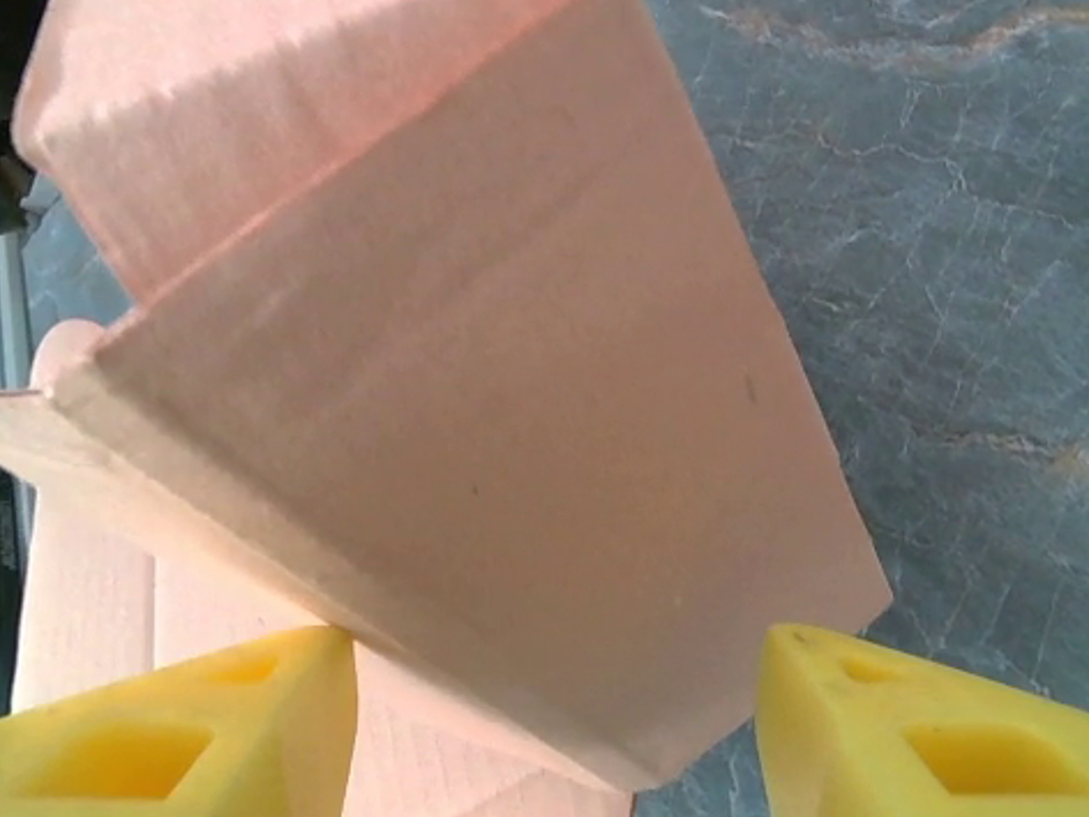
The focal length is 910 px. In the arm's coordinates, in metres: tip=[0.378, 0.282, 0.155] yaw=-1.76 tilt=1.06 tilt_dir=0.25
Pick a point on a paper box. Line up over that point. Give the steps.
Paper box: pixel (448, 375)
Where the gripper would land: (557, 666)
Error right in the picture: about 0.016 m, after correcting for the viewing angle (in raw pixels, the point is left of the landing spot)
Error up in the picture: about 0.016 m
Picture right, in the arm's axes = (cos(yaw), sin(yaw)) = (cos(-1.76), sin(-1.76)) = (-0.188, -0.982)
Picture up, in the arm's axes = (-sin(yaw), cos(yaw)) = (0.982, -0.188)
Move = error right * picture right + error up * picture up = 0.016 * (-0.188, -0.982) + 0.016 * (0.982, -0.188) = (0.013, -0.019) m
Target = tip + move = (0.378, 0.282) + (0.013, -0.019) = (0.391, 0.263) m
Distance to move = sqrt(0.013^2 + (-0.019)^2) = 0.023 m
Already lined up (within 0.02 m)? 0.023 >= 0.02, so no
